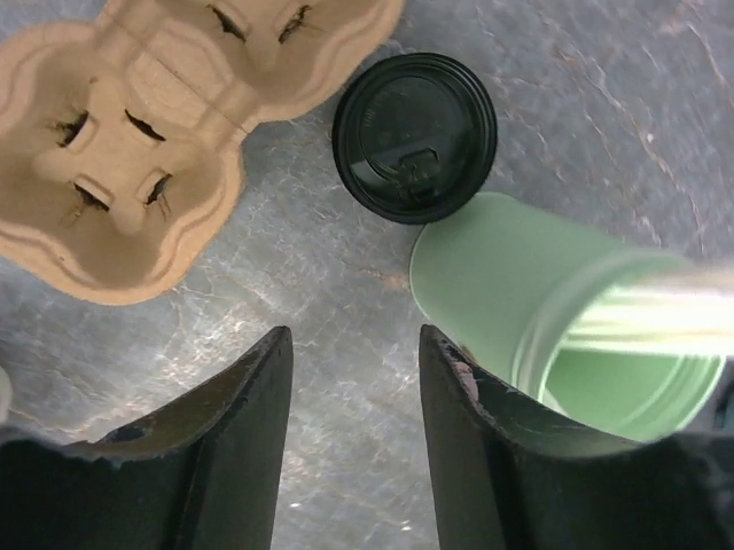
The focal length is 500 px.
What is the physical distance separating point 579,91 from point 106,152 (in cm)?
29.9

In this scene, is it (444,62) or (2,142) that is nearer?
(2,142)

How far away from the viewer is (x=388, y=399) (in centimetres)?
38.4

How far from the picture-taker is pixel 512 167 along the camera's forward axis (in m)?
0.346

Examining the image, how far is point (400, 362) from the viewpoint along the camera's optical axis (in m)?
0.375

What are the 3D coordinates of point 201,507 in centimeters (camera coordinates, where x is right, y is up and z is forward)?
(-2.0, -2.8, 6.0)

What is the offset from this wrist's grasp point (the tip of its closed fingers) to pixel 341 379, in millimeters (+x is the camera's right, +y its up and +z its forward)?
(-15, -58, 217)

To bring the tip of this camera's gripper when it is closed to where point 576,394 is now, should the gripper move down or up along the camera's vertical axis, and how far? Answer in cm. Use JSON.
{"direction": "down", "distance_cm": 4.7}

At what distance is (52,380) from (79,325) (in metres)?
0.042

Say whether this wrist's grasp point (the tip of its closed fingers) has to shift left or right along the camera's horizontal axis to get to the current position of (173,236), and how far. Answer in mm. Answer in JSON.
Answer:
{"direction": "left", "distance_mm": 85}

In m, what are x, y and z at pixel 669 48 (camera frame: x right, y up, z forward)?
(0.212, 0.159, 0.349)

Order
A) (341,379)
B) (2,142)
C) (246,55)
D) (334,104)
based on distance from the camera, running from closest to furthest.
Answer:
1. (2,142)
2. (246,55)
3. (334,104)
4. (341,379)

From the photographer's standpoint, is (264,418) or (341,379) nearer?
(264,418)

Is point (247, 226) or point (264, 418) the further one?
point (247, 226)

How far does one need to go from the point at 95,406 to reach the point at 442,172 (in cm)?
26.9

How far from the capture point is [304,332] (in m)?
0.345

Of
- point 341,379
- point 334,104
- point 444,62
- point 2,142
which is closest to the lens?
point 2,142

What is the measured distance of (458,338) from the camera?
289 millimetres

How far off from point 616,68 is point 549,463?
1.215 ft

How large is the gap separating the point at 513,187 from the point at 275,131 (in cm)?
16.9

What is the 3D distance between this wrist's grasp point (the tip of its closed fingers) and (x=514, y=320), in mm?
110

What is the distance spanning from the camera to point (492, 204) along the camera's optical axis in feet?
1.055

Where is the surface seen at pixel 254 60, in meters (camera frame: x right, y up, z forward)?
(-0.056, 0.105, 0.242)

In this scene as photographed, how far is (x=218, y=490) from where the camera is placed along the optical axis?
66 mm

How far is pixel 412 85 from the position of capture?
278mm

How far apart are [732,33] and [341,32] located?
0.317 meters

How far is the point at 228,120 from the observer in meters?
0.220
